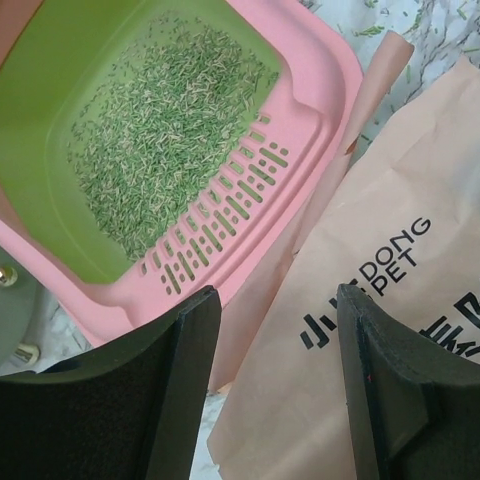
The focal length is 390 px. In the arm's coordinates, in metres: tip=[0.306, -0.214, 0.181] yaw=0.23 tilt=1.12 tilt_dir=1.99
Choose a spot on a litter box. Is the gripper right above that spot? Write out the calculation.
Litter box: pixel (43, 54)
Going straight down, the gripper lands at: (290, 296)
Error right in the image ≈ -0.306 m
Error up in the image ≈ 0.264 m
Image right, in the arm's axes = (cos(yaw), sin(yaw)) = (cos(0.23), sin(0.23)) = (0.974, 0.228)
Image up, in the arm's axes = (-sin(yaw), cos(yaw)) = (-0.228, 0.974)
Move = error right · image right + error up · image up = -0.306 · (0.974, 0.228) + 0.264 · (-0.228, 0.974) = (-0.358, 0.187) m
Goal = tip + move = (0.306, -0.214) + (-0.358, 0.187) = (-0.052, -0.027) m
Length of the move = √((-0.358)² + 0.187²) = 0.404 m
Lined up (within 0.02 m)? 0.404 ≥ 0.02, so no
